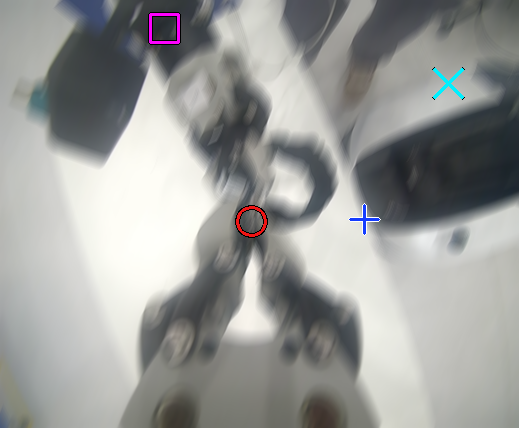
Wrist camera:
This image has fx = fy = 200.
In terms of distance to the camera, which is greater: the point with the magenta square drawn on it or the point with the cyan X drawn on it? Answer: The point with the cyan X drawn on it.
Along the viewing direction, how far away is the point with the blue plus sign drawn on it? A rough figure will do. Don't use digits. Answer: Thirteen inches.
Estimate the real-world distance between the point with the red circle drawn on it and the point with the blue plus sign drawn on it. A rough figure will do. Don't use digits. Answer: Eleven inches.
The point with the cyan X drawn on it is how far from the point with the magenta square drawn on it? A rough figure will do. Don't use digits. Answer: Thirty-three inches.
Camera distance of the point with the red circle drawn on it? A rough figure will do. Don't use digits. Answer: Five inches.
